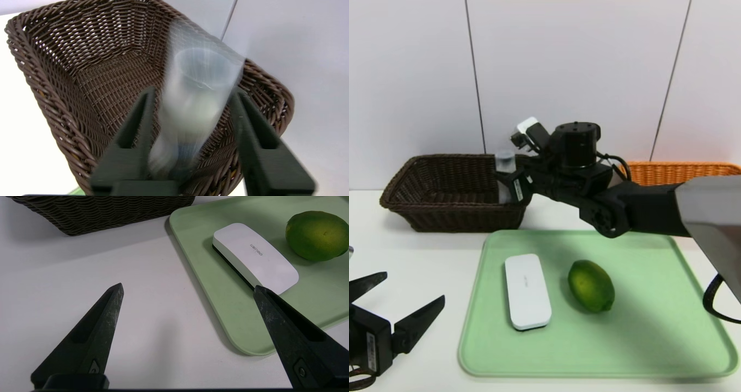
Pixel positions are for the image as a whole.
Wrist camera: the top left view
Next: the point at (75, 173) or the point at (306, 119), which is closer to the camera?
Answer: the point at (75, 173)
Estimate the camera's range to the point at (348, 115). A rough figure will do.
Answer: approx. 171 millimetres
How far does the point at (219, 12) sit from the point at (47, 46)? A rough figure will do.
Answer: approx. 233 millimetres
